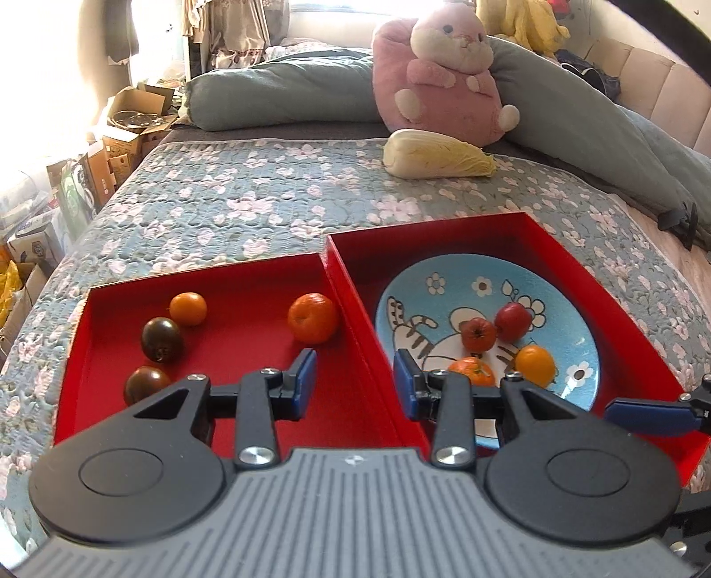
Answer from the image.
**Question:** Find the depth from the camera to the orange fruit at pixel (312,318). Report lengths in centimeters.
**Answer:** Around 25.1 centimeters

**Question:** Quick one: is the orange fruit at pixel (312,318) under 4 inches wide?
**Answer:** Yes

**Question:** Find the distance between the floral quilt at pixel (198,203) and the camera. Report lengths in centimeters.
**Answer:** Around 42.3 centimeters

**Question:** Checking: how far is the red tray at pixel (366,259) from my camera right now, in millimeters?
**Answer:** Around 302 millimeters

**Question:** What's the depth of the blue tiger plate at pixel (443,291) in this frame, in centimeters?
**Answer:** Around 31.2 centimeters

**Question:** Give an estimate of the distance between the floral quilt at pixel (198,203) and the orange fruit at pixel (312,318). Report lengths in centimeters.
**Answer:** Around 28.9 centimeters

